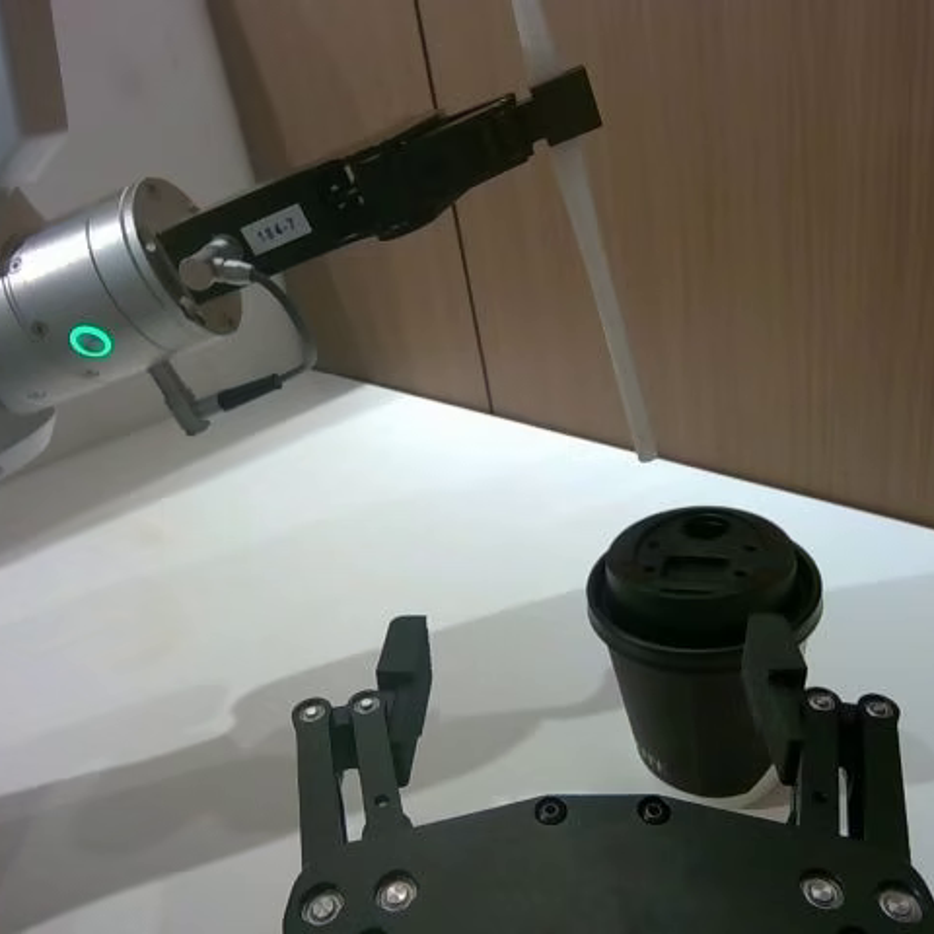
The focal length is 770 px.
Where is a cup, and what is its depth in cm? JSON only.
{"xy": [705, 623], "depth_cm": 26.4}
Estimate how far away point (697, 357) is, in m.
0.542
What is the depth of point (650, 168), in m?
0.504
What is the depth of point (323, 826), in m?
0.129
